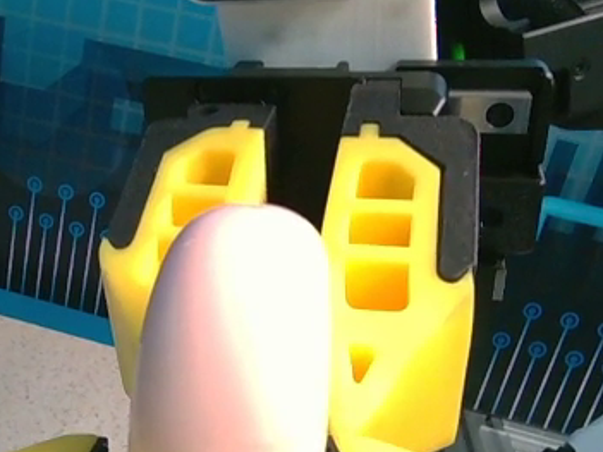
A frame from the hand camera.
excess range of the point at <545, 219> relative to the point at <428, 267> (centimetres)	56.5
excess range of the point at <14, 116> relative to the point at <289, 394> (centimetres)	61.1
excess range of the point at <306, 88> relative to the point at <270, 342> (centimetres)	8.1
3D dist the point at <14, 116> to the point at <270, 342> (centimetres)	69.4
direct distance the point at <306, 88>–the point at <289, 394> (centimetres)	9.5
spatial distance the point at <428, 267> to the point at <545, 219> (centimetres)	60.3
